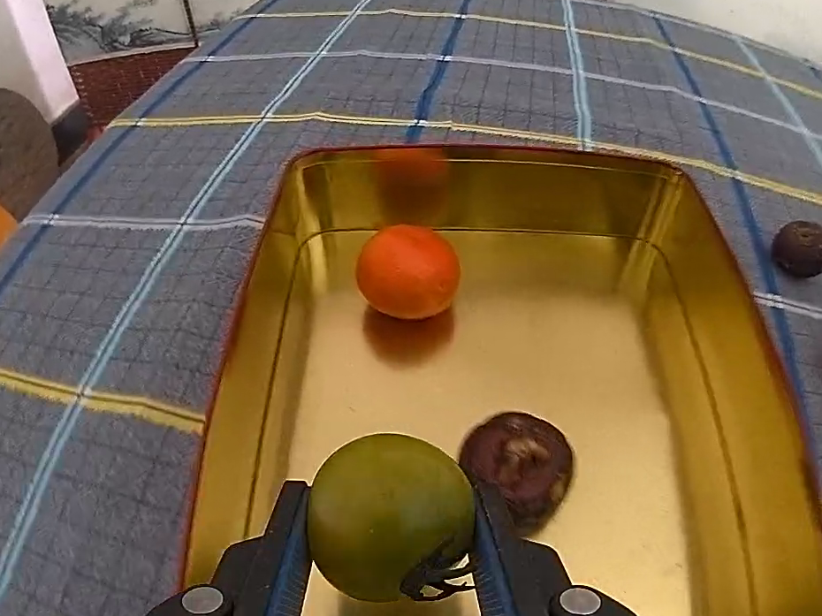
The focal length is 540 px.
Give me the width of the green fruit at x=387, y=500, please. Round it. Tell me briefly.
Somewhere near 4 centimeters.
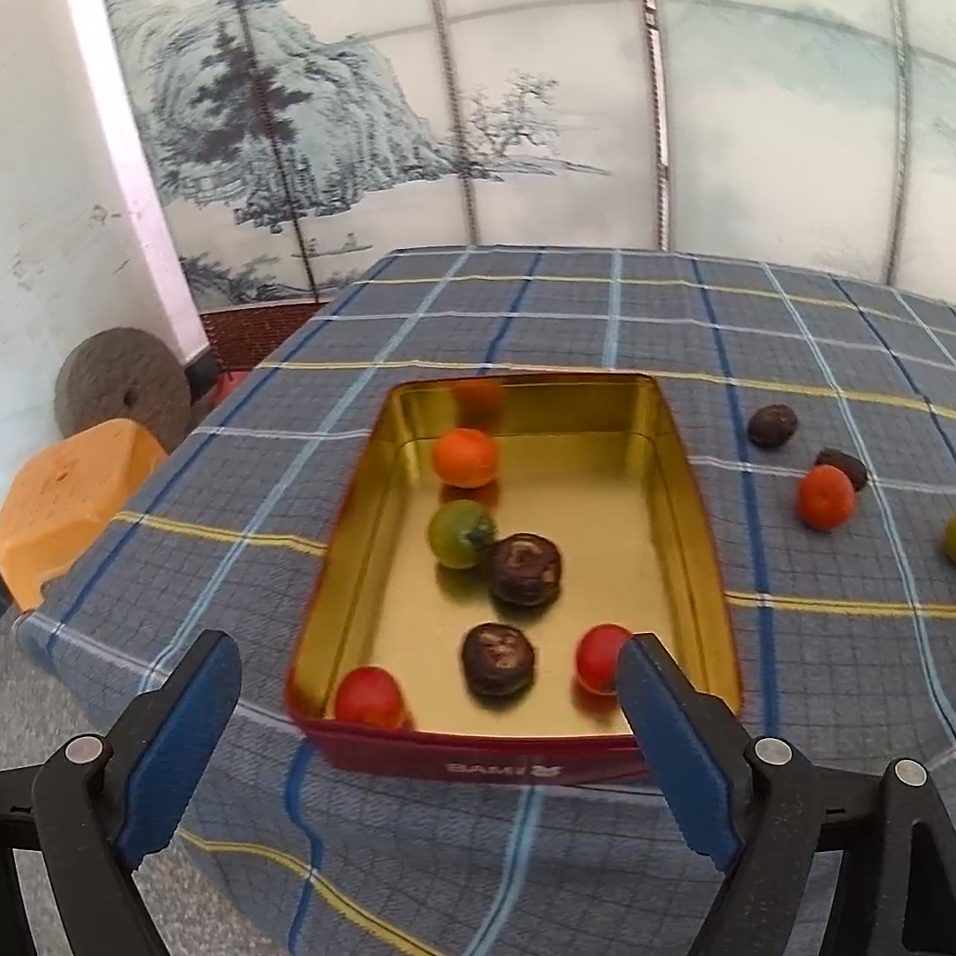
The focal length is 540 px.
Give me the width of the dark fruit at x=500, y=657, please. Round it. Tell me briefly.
Somewhere near 3 centimeters.
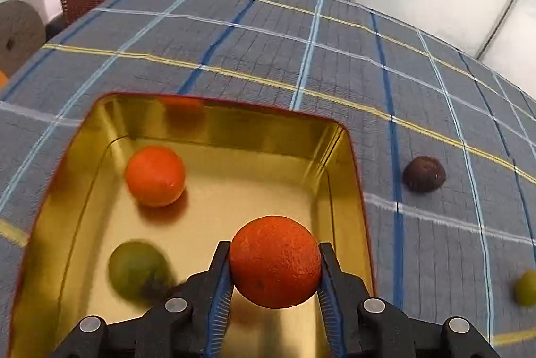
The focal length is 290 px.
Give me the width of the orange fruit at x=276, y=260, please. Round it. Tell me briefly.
Somewhere near 3 centimeters.
